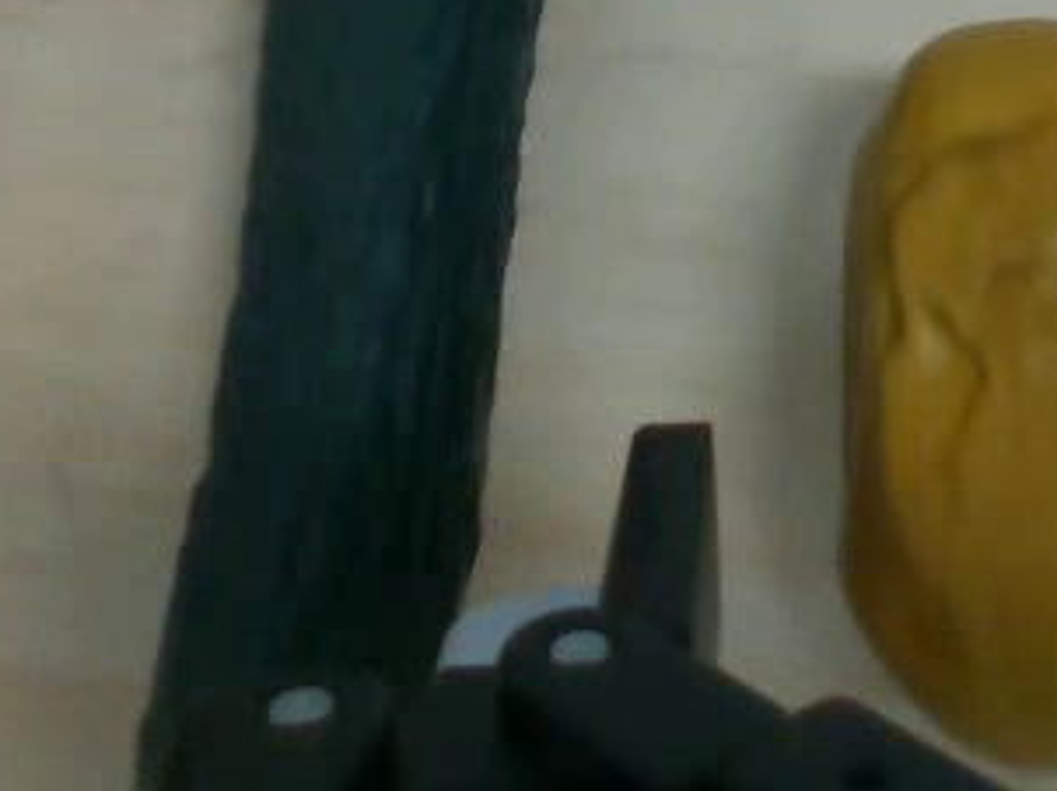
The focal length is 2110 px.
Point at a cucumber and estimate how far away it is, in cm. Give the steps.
Position in the image: (334, 502)
Edges: (262, 84), (518, 119)
Size in pixels = √((518 - 262)² + (119 - 84)²) = 258 px
Physical size ≈ 3.3 cm
Depth = focal length · physical size / size in pixels = 2110 · 3.3 / 258 = 27.0 cm
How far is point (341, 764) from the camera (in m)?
0.124
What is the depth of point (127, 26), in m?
0.308
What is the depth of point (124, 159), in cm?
30.3
